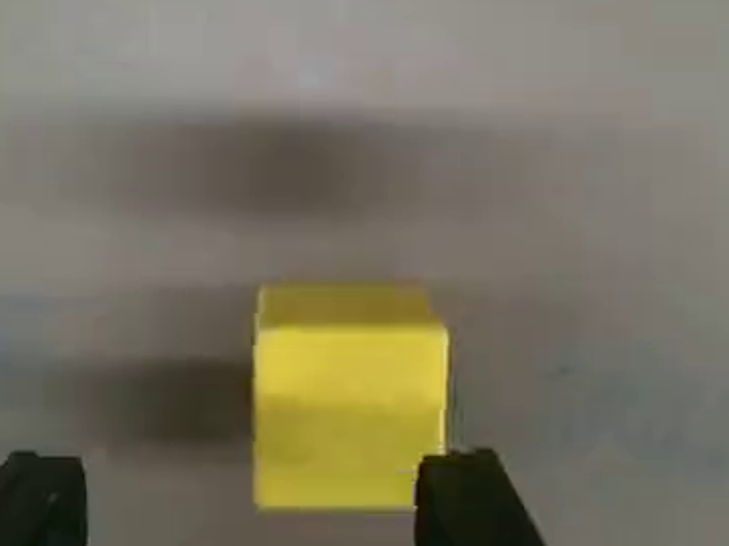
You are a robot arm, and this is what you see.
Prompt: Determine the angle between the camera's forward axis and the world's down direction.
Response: 14°

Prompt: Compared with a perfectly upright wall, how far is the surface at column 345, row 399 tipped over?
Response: 89°

